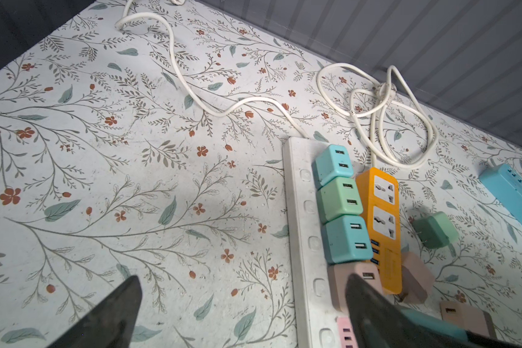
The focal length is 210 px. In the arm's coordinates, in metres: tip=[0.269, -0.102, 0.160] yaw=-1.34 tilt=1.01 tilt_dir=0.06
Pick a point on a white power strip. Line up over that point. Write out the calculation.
White power strip: at (319, 338)
Going straight down, the gripper lands at: (207, 289)
Gap right in the picture ~ 0.108 m
Gap up in the picture ~ -0.040 m
Picture right, in the arm's axes = (cos(yaw), sin(yaw)) = (cos(-1.34), sin(-1.34)) = (0.229, -0.973)
Picture up, in the arm's axes = (-sin(yaw), cos(yaw)) = (0.973, 0.229)
Move = gap right * picture right + gap up * picture up = 0.108 * (0.229, -0.973) + (-0.040) * (0.973, 0.229) = (-0.014, -0.114) m
Goal = tip + move = (0.269, -0.102) + (-0.014, -0.114) = (0.255, -0.216) m
Length of the move = sqrt((-0.014)**2 + (-0.114)**2) = 0.115 m
Lined up to begin with (within 0.02 m)? 0.115 >= 0.02, so no
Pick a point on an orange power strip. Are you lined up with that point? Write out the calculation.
Orange power strip: at (376, 183)
Going straight down, the gripper lands at: (207, 289)
Gap right in the picture ~ 0.233 m
Gap up in the picture ~ 0.127 m
Picture right, in the arm's axes = (cos(yaw), sin(yaw)) = (cos(-1.34), sin(-1.34)) = (0.229, -0.973)
Picture up, in the arm's axes = (-sin(yaw), cos(yaw)) = (0.973, 0.229)
Move = gap right * picture right + gap up * picture up = 0.233 * (0.229, -0.973) + 0.127 * (0.973, 0.229) = (0.177, -0.198) m
Goal = tip + move = (0.269, -0.102) + (0.177, -0.198) = (0.446, -0.300) m
Length of the move = sqrt(0.177**2 + (-0.198)**2) = 0.266 m
Lined up (within 0.02 m)? 0.266 >= 0.02, so no
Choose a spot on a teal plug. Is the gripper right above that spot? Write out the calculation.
Teal plug: at (345, 234)
Going straight down, the gripper lands at: (207, 289)
Gap right in the picture ~ 0.127 m
Gap up in the picture ~ 0.044 m
Picture right, in the arm's axes = (cos(yaw), sin(yaw)) = (cos(-1.34), sin(-1.34)) = (0.229, -0.973)
Picture up, in the arm's axes = (-sin(yaw), cos(yaw)) = (0.973, 0.229)
Move = gap right * picture right + gap up * picture up = 0.127 * (0.229, -0.973) + 0.044 * (0.973, 0.229) = (0.072, -0.113) m
Goal = tip + move = (0.269, -0.102) + (0.072, -0.113) = (0.341, -0.215) m
Length of the move = sqrt(0.072**2 + (-0.113)**2) = 0.134 m
Lined up (within 0.02 m)? 0.134 >= 0.02, so no
